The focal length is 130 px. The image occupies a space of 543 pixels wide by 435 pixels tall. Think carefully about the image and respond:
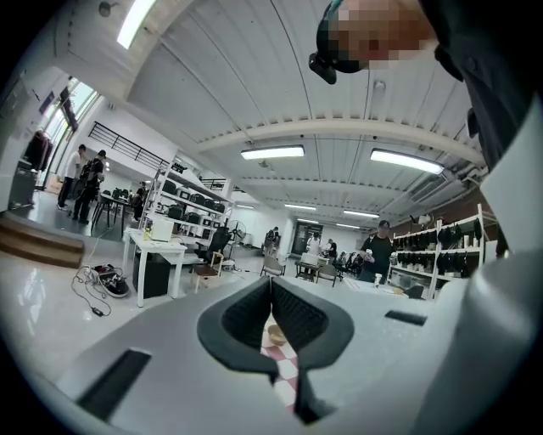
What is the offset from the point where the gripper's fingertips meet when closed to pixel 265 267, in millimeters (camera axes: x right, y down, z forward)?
(-116, 1098, 2624)

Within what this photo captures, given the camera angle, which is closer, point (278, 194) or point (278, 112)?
point (278, 112)

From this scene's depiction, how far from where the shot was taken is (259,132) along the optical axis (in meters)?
1.899

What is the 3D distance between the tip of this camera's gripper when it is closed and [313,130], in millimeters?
2019

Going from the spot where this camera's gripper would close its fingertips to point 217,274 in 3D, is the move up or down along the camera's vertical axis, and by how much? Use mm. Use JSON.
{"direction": "down", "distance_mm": 859}

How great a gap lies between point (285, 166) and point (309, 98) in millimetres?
1866

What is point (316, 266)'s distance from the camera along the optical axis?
10.423ft

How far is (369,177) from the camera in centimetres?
252.8

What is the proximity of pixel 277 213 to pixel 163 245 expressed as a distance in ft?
15.270

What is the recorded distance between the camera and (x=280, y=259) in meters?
5.307

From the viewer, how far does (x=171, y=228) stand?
1.424m

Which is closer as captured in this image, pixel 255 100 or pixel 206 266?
pixel 255 100

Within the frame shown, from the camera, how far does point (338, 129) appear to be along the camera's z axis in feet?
4.653

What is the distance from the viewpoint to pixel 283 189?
4.446 metres

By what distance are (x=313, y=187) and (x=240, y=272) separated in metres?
3.184

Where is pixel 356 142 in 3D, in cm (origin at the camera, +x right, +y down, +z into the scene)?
(142.7, -122.0, 172.0)

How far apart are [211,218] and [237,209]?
3131 millimetres

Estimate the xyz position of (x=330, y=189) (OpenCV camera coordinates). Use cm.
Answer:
(169.3, -75.7, 340.0)

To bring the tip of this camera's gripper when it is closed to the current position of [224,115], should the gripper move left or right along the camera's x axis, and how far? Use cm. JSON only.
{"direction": "left", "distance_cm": 79.3}

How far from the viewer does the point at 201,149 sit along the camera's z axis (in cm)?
254.7

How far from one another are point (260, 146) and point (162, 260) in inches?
105.05

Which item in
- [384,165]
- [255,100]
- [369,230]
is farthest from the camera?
[369,230]

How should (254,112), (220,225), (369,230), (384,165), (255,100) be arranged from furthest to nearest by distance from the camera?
(369,230) → (220,225) → (384,165) → (254,112) → (255,100)

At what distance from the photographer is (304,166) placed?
2.871m

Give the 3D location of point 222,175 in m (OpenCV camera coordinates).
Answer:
(-1.511, -1.265, 3.783)

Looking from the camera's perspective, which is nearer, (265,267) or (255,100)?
(255,100)

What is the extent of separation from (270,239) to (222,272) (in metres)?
2.828
